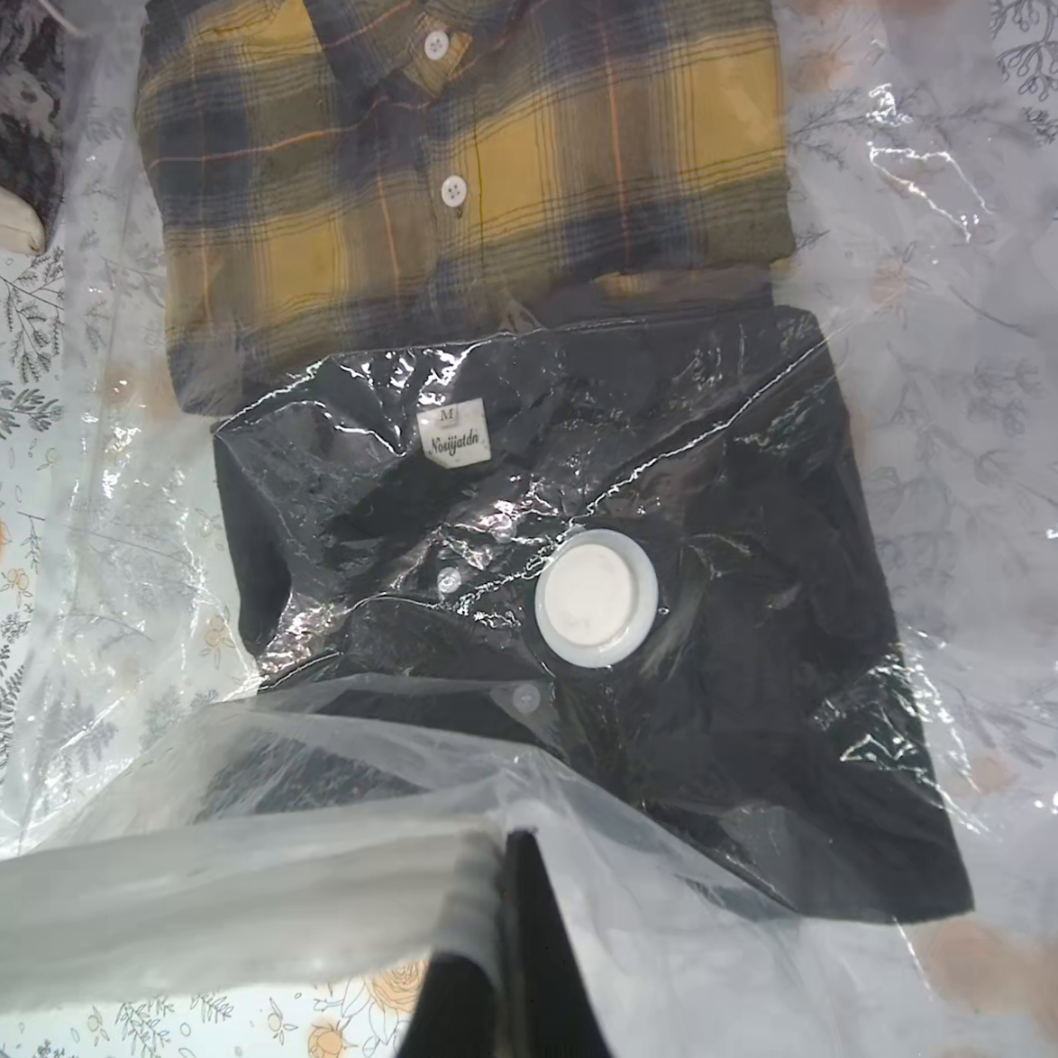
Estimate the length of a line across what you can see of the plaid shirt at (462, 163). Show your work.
Actual span ≈ 31.0 cm
Edge pixels: (158, 202), (783, 122)
Apparent span = √((783 − 158)² + (202 − 122)²) = 630 px
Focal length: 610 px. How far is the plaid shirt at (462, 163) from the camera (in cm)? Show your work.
Distance = focal length × actual span ÷ apparent span = 610 × 31.0 ÷ 630 = 30.0 cm
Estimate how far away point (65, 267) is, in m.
0.41
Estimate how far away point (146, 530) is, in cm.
36.7
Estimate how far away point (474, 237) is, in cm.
27.4
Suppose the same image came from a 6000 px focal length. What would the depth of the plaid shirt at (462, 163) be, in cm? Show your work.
Distance = focal length × actual span ÷ apparent span = 6000 × 31.0 ÷ 630 = 295.2 cm
